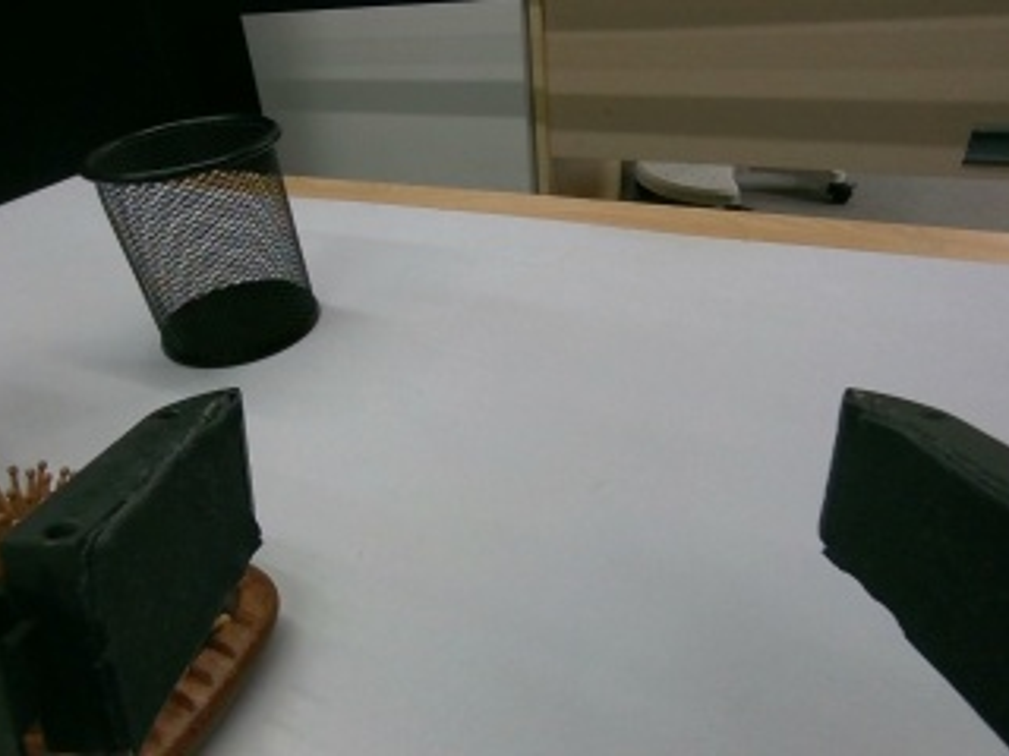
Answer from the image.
For my lab report, what is the width of the pen cup?
[1] 0.07 m
[2] 0.16 m
Answer: 1
Depth of the pen cup from the viewer?
[1] 0.28 m
[2] 0.14 m
[3] 0.56 m
[4] 0.07 m
Answer: 1
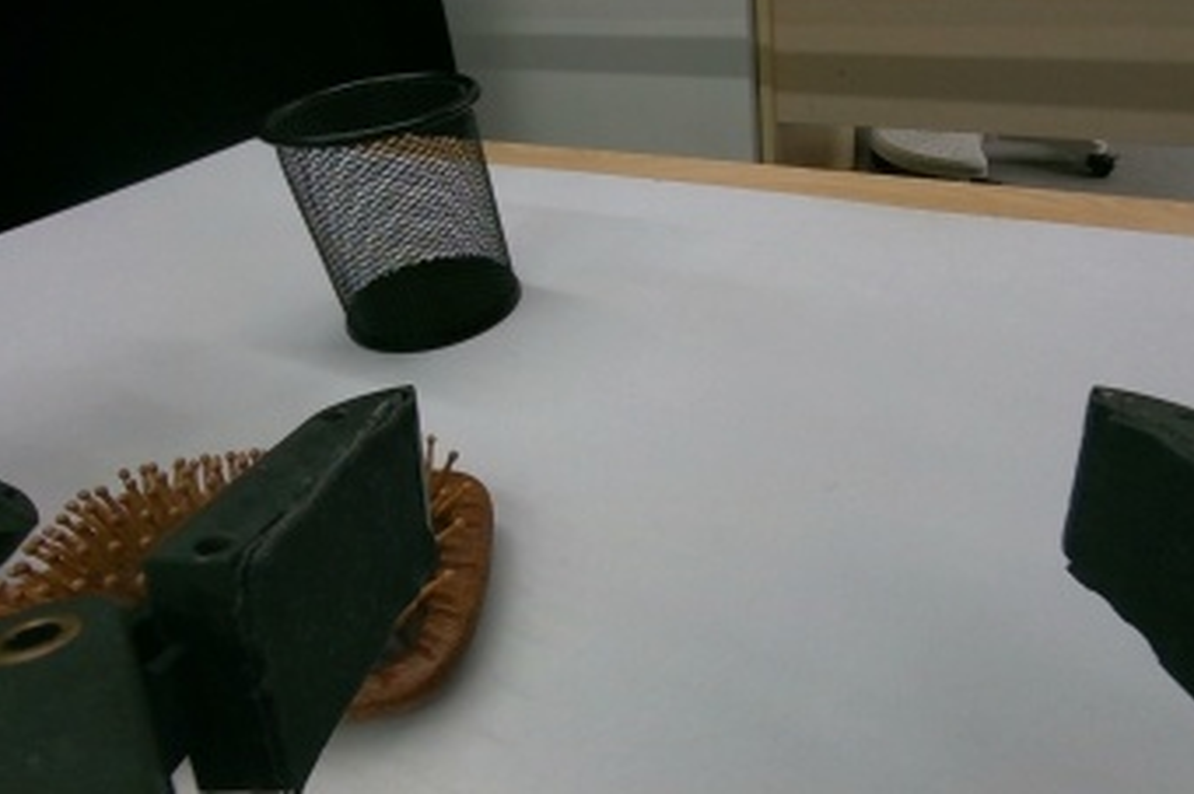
Depth of the wooden paddle hairbrush from the viewer?
[1] 0.40 m
[2] 0.21 m
Answer: 2
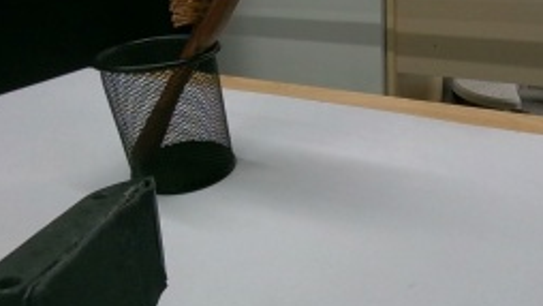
Depth of the pen cup at pixel <191, 163> from the viewer?
[1] 1.29 m
[2] 0.34 m
[3] 0.66 m
Answer: 2
